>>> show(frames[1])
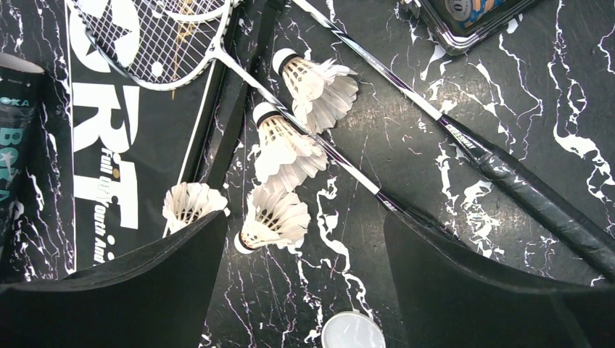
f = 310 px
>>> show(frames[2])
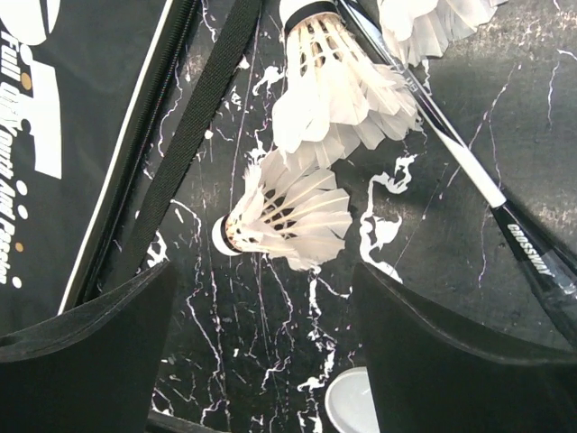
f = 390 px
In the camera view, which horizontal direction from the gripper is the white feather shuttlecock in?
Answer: Right
